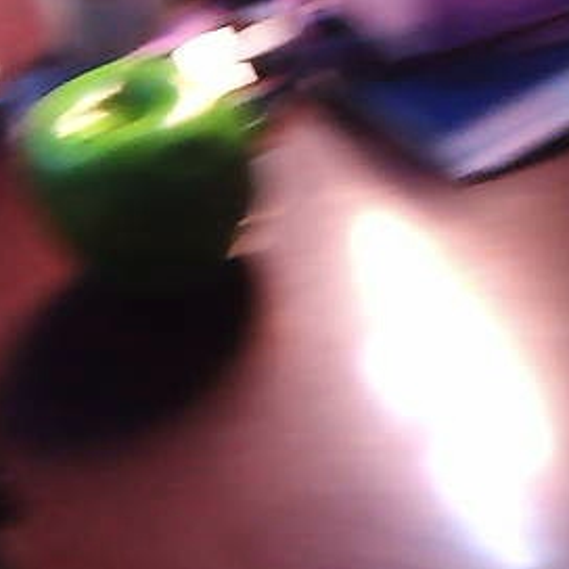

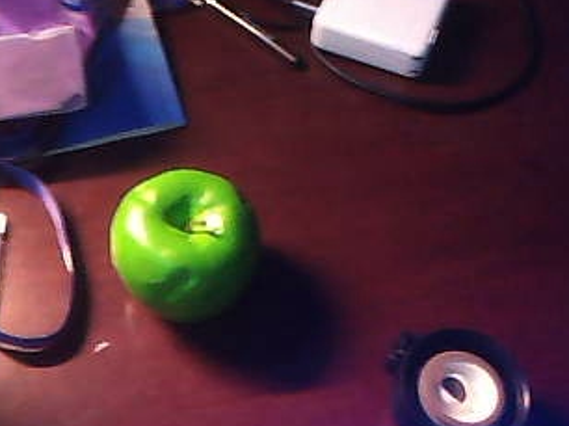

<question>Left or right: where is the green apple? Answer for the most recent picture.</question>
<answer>left</answer>
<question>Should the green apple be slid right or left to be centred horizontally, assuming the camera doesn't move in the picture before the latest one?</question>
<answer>right</answer>
